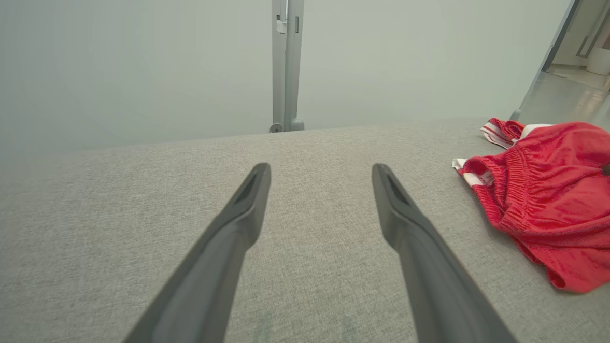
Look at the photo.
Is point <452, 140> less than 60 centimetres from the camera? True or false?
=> True
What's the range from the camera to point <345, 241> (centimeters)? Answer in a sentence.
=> Judging by eye, point <345, 241> is 19.7 centimetres from the camera.
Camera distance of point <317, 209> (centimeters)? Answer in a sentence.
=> Point <317, 209> lies at roughly 22.2 centimetres from the camera.
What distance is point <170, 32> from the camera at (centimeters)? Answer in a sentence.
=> The scene depth at point <170, 32> is 47.2 centimetres.
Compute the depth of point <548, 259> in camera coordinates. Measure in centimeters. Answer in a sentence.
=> From the lens, point <548, 259> is about 18.8 centimetres away.
